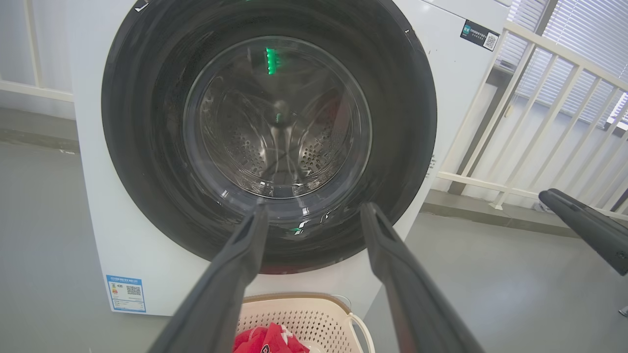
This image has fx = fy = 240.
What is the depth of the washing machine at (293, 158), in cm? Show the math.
Real size ≈ 58.8 cm
Endpoints: (81, 158), (442, 158)
Size in pixels = 442 − 81 = 361 px
Depth = focal length × real size ÷ size in pixels = 240 × 58.8 ÷ 361 = 39.1 cm
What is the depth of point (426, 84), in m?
0.330
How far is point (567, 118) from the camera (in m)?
1.354
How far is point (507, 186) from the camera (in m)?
1.523
